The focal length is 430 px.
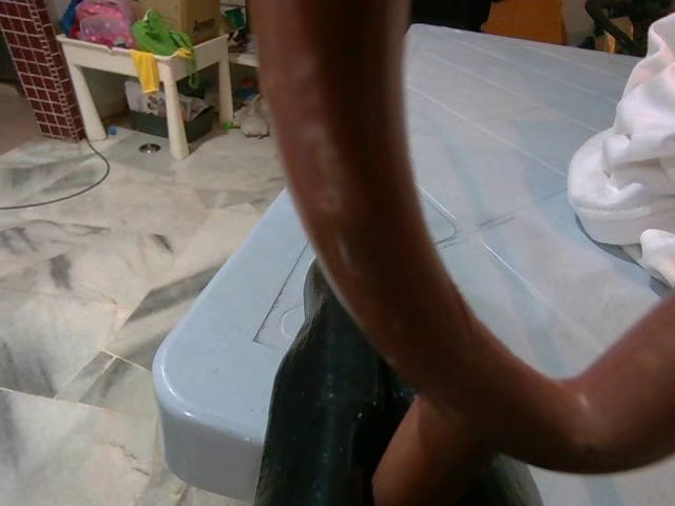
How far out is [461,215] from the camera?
0.223m

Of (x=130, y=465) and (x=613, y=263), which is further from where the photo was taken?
(x=130, y=465)

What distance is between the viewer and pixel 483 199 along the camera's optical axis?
23.8 cm

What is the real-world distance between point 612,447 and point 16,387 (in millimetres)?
1110

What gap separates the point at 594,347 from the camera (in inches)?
6.21

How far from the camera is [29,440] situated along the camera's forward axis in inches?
31.69

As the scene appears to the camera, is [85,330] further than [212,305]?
Yes

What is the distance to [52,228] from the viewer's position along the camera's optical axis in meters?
1.259

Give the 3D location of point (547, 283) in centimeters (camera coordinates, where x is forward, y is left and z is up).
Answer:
(18.7, -8.9, -1.4)

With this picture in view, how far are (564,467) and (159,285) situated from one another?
3.917 feet

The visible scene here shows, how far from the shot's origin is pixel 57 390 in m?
0.880

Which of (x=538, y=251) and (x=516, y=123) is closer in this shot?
(x=538, y=251)

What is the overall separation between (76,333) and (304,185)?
1133 mm

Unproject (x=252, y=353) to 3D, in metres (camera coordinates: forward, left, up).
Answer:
(0.132, 0.028, -0.031)

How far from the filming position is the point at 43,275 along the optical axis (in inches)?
43.73

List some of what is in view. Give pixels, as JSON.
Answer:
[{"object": "hanger", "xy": [348, 211]}]

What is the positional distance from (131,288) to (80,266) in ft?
0.559

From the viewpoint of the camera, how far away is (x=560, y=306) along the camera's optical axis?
17.6cm
